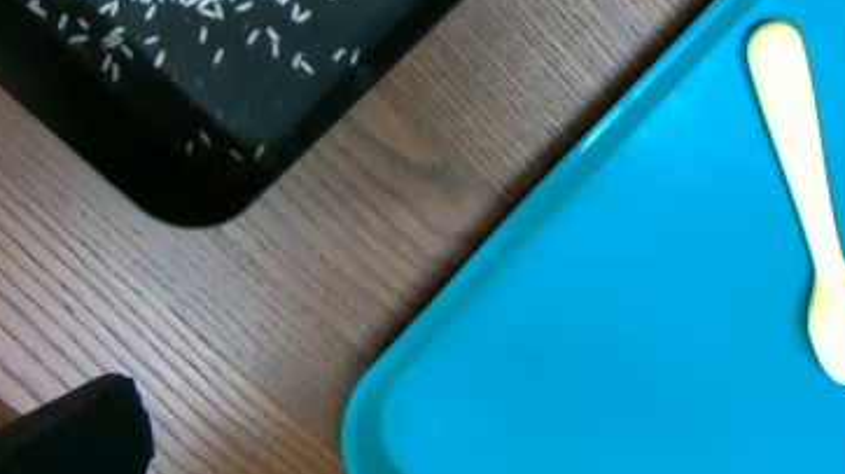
> Dragging the black tray seen at column 192, row 131 to the right in the image: away from the centre or toward the centre?
toward the centre
> If a hand at the photo's centre retreats from the black tray seen at column 192, row 131, does it go left or right?
right
